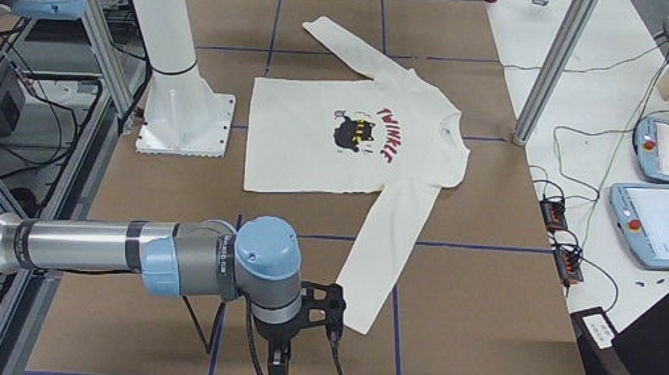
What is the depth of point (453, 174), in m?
1.36
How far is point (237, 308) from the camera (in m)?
1.13
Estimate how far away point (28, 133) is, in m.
2.51
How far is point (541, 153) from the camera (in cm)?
157.4
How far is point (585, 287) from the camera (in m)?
1.28
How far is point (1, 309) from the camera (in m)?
1.92
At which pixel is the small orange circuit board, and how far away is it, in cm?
(552, 209), 138.6 cm
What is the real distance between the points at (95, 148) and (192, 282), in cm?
232.0
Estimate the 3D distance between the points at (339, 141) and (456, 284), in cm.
55.8
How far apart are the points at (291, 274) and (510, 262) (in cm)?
80.6
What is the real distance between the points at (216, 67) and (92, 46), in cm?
48.5
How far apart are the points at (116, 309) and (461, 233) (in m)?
0.87
